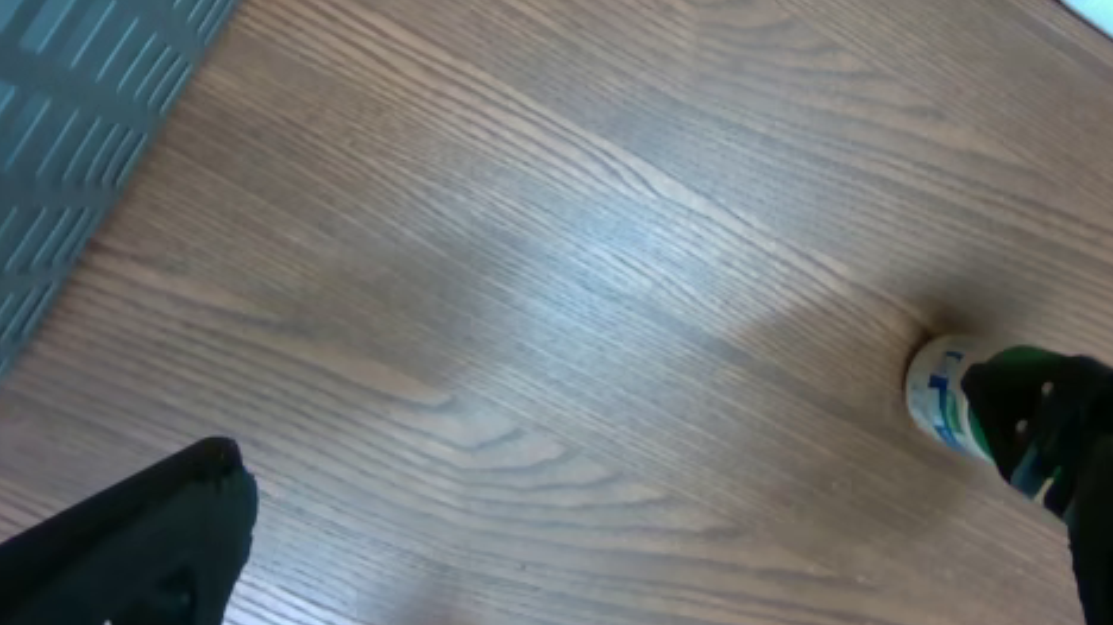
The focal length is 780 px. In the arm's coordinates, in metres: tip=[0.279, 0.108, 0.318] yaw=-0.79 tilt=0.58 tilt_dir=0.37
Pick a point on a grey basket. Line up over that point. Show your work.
Grey basket: at (39, 32)
Spot straight below the gripper: (468, 315)
Offset right in the image ≈ -0.126 m
Offset up in the image ≈ 0.089 m
Image right, in the arm's axes = (cos(yaw), sin(yaw)) = (cos(-0.79), sin(-0.79)) = (0.704, -0.710)
Image up, in the arm's axes = (-sin(yaw), cos(yaw)) = (0.710, 0.704)
Move = offset right · image right + offset up · image up = -0.126 · (0.704, -0.710) + 0.089 · (0.710, 0.704) = (-0.026, 0.152) m
New position = tip + move = (0.279, 0.108) + (-0.026, 0.152) = (0.253, 0.260) m
Length of the move = √((-0.026)² + 0.152²) = 0.154 m
Lined up before the move (within 0.02 m)? 0.154 ≥ 0.02, so no
